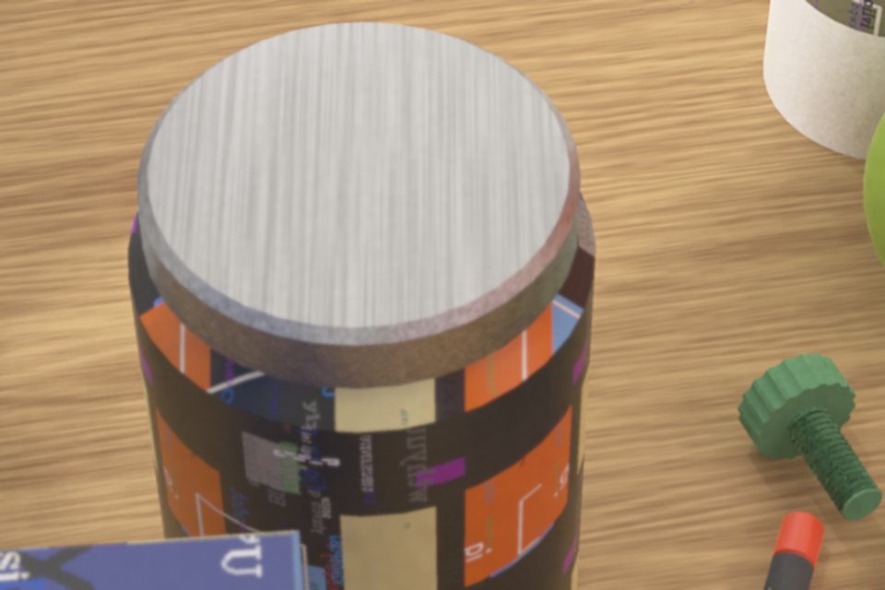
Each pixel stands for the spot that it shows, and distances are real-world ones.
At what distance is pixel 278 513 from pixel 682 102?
0.234 metres

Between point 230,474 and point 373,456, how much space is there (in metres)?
0.029

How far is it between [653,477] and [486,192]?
0.507ft

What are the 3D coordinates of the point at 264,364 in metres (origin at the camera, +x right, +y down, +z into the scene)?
(-0.029, 0.011, 0.435)

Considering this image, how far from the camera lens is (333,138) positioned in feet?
1.486

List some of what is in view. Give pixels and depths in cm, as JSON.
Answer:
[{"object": "jar", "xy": [369, 311], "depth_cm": 42.8}]

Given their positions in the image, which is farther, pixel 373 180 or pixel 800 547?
pixel 800 547

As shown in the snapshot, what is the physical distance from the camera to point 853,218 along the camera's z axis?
0.633 metres

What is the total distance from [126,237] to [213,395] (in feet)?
0.634

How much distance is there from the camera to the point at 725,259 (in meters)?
0.625

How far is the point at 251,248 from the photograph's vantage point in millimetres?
437

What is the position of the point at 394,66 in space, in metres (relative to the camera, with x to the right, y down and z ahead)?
(-0.008, -0.039, 0.464)

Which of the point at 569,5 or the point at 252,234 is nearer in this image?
the point at 252,234

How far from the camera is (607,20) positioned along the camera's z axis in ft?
2.224

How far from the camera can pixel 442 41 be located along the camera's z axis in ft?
1.537

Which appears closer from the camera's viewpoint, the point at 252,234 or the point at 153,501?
the point at 252,234

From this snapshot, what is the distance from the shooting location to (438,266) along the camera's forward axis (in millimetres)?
434

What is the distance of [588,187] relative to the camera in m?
0.640
